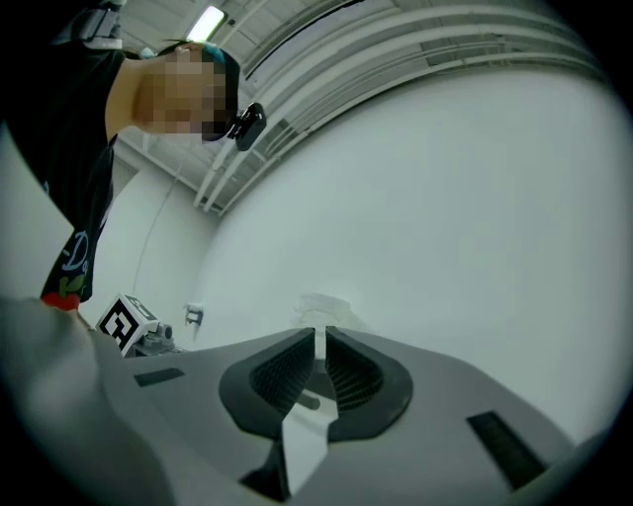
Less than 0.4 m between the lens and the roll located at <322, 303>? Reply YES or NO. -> YES.
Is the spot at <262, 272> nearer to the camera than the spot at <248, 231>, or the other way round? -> The spot at <262, 272>.
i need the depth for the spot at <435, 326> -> 0.190 m.
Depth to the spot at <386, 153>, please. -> 0.463 m.
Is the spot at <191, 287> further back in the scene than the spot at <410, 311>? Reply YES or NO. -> YES.
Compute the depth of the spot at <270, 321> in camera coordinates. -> 0.433 m.
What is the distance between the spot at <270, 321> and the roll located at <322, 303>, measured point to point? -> 0.280 m.
